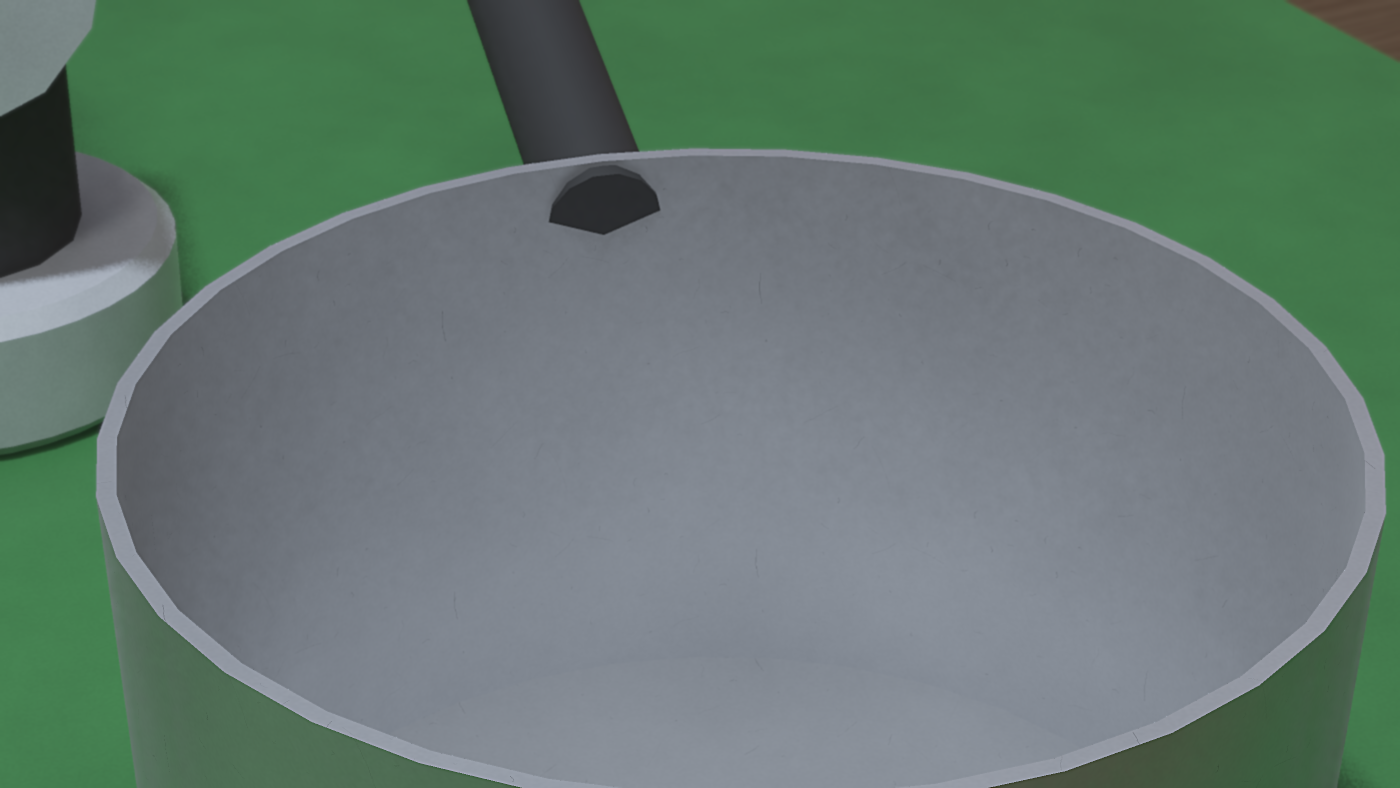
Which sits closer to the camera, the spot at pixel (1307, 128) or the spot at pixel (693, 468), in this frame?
The spot at pixel (693, 468).
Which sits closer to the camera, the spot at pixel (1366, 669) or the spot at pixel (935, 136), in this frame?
The spot at pixel (1366, 669).
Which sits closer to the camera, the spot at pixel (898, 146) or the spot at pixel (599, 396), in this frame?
The spot at pixel (599, 396).
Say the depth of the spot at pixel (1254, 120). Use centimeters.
About 84.3cm.
